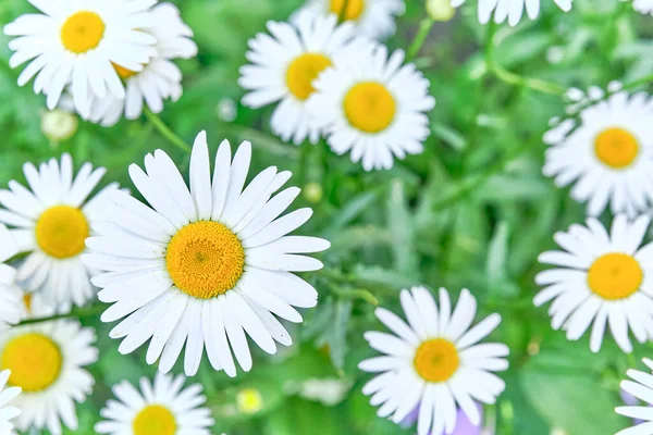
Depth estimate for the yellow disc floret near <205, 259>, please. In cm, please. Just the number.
26.2
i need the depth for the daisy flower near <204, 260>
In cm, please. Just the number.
26.2
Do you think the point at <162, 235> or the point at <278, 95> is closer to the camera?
point at <162, 235>
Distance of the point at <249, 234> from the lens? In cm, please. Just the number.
26.5
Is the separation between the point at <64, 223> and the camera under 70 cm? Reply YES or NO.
YES
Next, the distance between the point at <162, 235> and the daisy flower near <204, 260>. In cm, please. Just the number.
1.5
